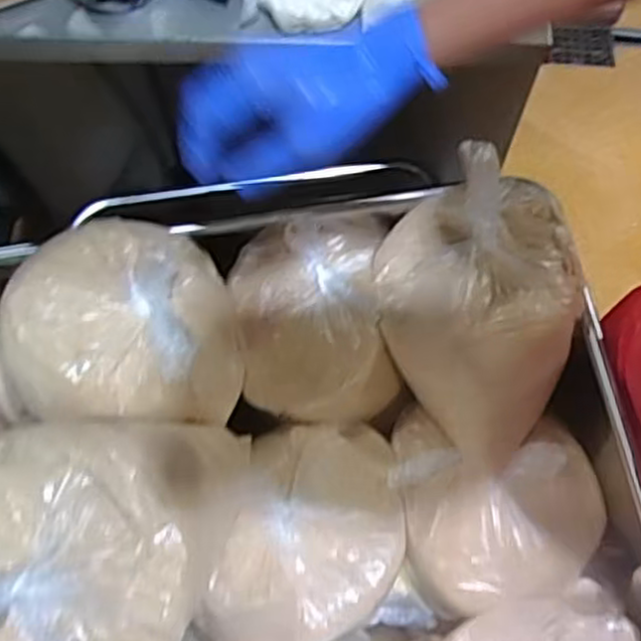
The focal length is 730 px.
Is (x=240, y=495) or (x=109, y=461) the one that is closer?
(x=109, y=461)

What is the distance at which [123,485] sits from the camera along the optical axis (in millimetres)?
627

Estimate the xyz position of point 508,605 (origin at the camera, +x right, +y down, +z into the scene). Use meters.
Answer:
(0.200, 0.296, 0.772)

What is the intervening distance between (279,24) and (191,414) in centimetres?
38.8

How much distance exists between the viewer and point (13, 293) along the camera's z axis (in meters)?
0.744

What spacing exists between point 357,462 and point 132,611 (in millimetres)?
294

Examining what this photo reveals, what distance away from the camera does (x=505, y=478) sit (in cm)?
77.2

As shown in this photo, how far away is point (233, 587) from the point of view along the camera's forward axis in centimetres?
74.9

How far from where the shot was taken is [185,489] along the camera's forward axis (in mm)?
665

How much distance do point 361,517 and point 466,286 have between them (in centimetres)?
26.6

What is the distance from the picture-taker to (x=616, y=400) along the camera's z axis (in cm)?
72.2

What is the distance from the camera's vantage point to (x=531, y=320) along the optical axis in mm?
718

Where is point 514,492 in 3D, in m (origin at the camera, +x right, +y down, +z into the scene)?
(0.208, 0.180, 0.771)

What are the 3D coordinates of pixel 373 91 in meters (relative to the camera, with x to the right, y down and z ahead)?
(0.034, -0.142, 0.442)

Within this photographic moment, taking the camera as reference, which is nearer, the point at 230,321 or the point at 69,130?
the point at 230,321

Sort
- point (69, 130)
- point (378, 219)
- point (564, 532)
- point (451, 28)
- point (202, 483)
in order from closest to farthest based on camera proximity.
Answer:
1. point (451, 28)
2. point (202, 483)
3. point (564, 532)
4. point (378, 219)
5. point (69, 130)

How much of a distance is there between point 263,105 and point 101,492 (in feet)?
1.121

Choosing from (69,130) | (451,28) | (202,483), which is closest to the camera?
(451,28)

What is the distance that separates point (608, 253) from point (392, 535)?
104.1 cm

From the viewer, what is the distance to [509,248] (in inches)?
29.75

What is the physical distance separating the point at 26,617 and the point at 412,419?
410mm

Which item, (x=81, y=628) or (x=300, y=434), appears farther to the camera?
(x=300, y=434)

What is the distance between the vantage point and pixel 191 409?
2.502 feet
